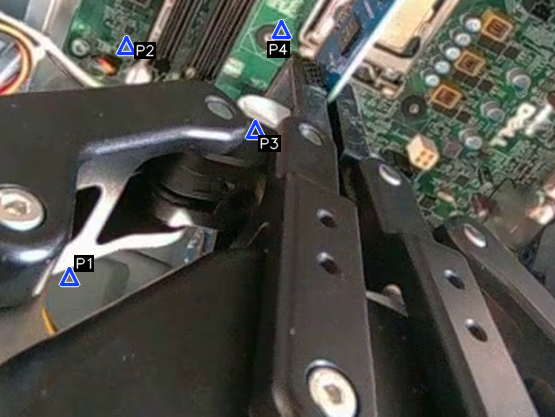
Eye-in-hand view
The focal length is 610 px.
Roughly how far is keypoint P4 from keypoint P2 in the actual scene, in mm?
roughly 70 mm
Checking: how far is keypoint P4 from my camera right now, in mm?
roughly 260 mm
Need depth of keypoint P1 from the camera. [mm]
roughly 322 mm
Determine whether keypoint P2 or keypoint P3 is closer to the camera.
keypoint P3
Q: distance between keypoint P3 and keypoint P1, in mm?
roughly 230 mm
